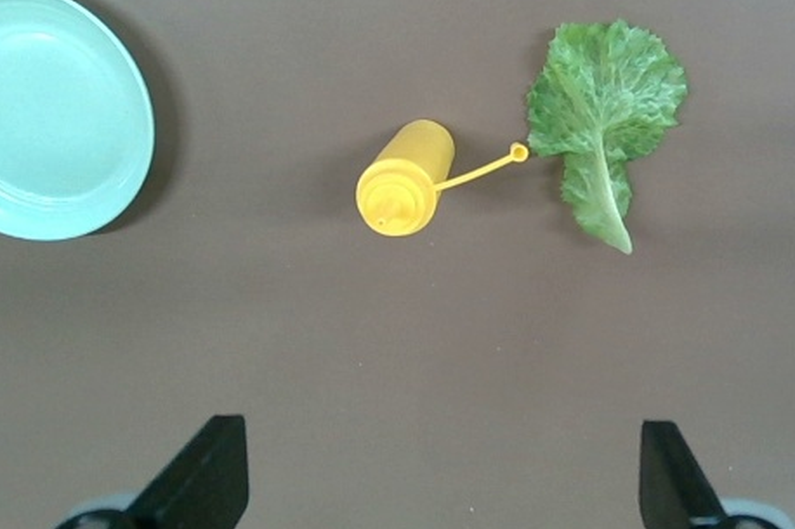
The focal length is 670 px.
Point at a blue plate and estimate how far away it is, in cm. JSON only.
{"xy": [44, 118], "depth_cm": 52.2}
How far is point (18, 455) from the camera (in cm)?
61.3
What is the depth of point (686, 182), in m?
0.531
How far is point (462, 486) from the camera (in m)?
0.613
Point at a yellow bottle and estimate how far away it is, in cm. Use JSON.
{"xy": [398, 189], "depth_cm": 37.9}
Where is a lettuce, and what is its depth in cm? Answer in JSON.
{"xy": [606, 92], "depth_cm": 49.4}
